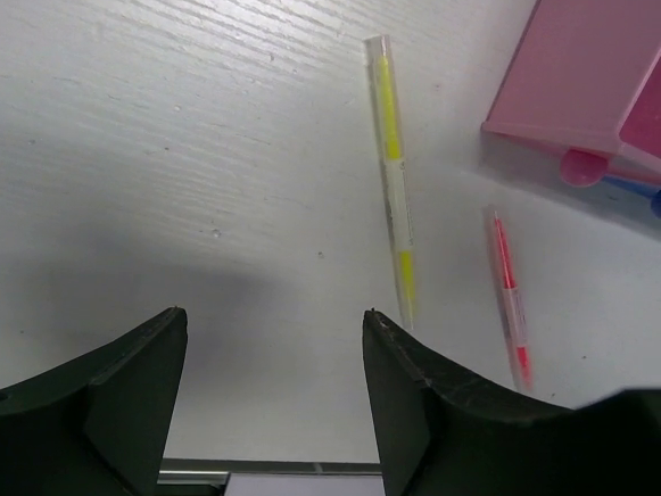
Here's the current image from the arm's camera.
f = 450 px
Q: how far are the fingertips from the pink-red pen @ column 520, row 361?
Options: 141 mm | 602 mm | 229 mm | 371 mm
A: 229 mm
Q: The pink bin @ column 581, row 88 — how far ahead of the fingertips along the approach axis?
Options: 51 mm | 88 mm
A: 88 mm
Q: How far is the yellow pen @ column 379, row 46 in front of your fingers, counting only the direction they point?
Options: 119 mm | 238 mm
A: 119 mm
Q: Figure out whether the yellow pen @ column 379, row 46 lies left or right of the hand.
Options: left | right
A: right
